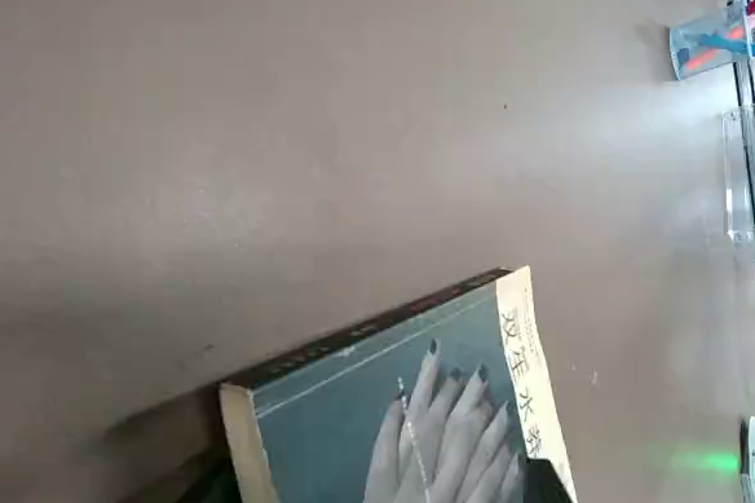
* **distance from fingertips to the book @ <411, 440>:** 33 millimeters.
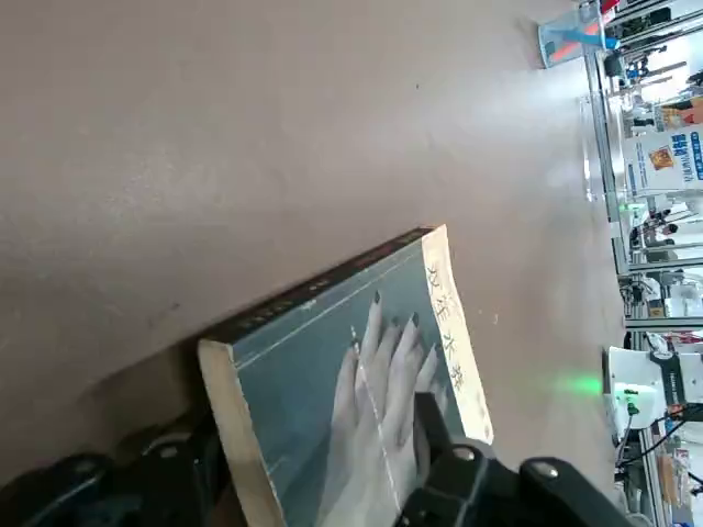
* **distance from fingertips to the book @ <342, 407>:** 6 millimeters.
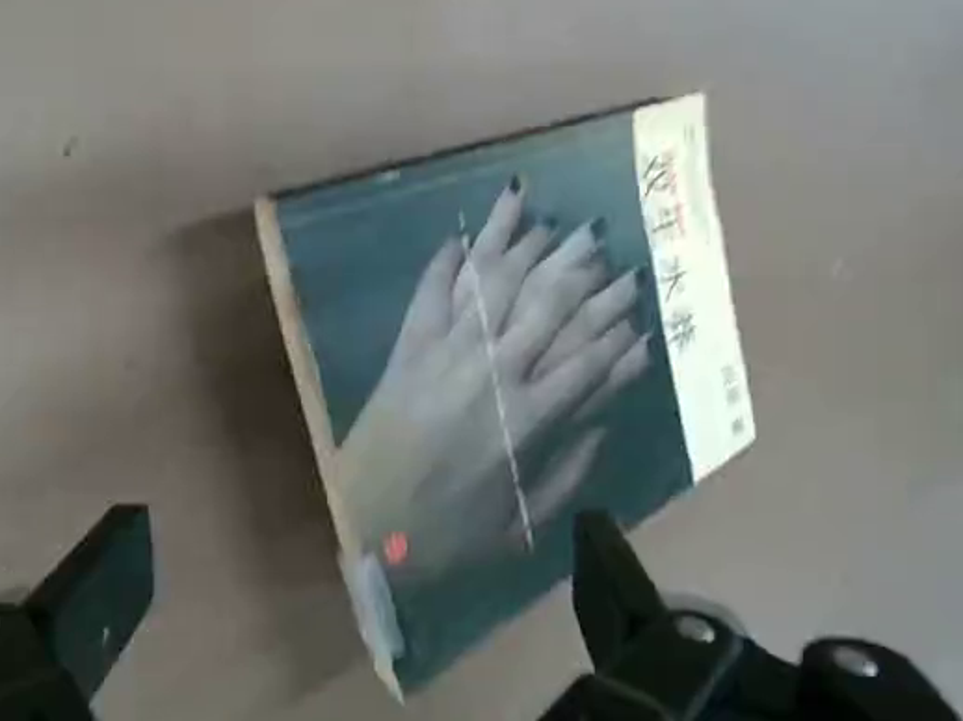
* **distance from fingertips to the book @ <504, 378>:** 108 millimeters.
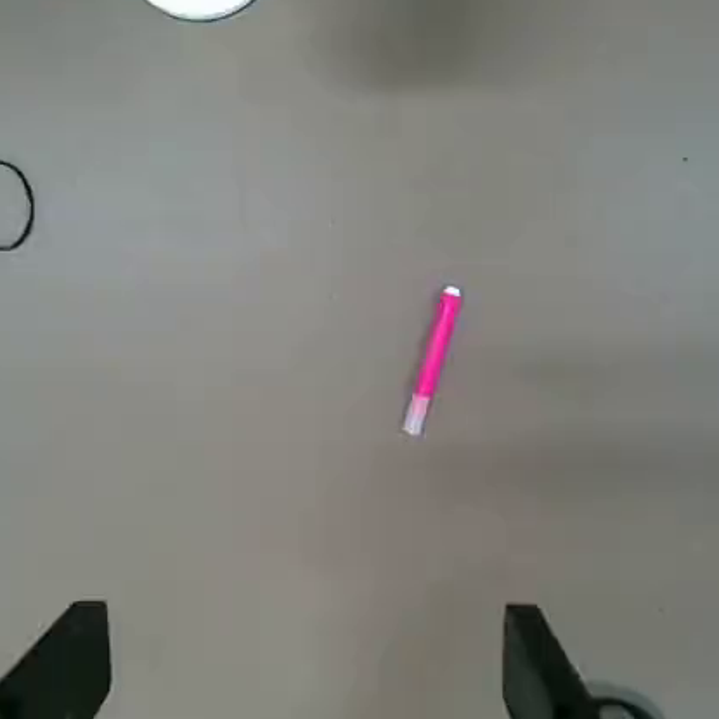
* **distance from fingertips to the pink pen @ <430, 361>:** 445 millimeters.
